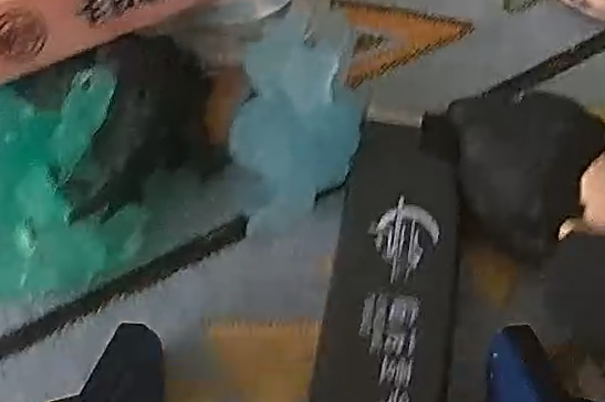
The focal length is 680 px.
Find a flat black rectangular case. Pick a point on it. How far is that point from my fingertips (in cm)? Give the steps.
Where the fingertips would meet: pixel (318, 339), depth ≈ 13.1 cm
Flat black rectangular case: pixel (385, 330), depth ≈ 11.6 cm
Ahead = object depth - fingertip depth = 11.6 - 13.1 = -1.5 cm
Right of the fingertips ≈ 1.2 cm
Down from the fingertips ≈ -0.5 cm
Total distance = √(ahead² + right² + down²) = √((-1.5)² + 1.2² + (-0.5)²) = 2.0 cm
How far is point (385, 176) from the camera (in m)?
0.134
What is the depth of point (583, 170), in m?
0.118
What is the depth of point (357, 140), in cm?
13.9
